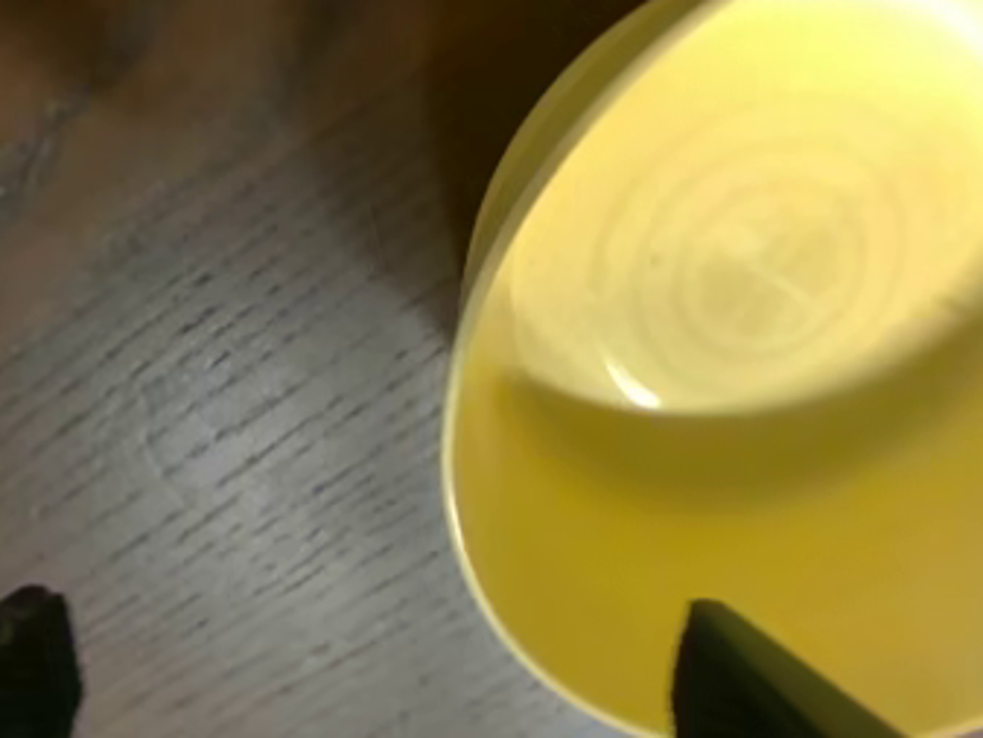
**In the direction the gripper is pointing, how far off is the yellow cup (centimetres)? Roughly is fine.**
Estimated 7 cm.

**Lateral offset, tool tip to the yellow cup (centimetres)? Roughly is fine.**
9 cm right or so.

